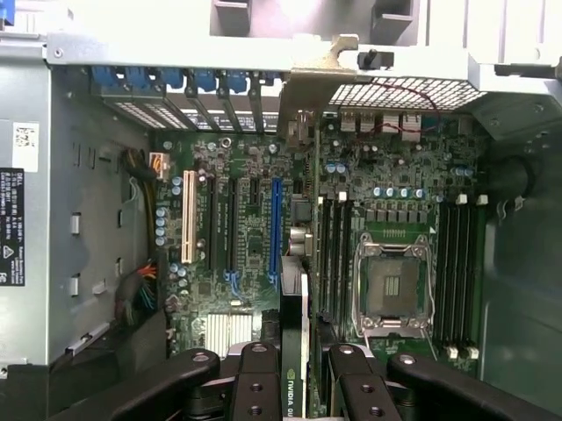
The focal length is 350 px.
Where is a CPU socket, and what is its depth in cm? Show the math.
Location: (391, 291)
Edge pixels: (392, 333), (394, 244)
Apparent size = √((394 - 392)² + (333 - 244)²) = 89 px
True size ≈ 8.6 cm
Depth = focal length × true size / apparent size = 350 × 8.6 / 89 = 33.8 cm
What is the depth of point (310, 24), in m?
0.345
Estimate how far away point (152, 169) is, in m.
0.290
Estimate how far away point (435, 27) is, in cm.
35.2
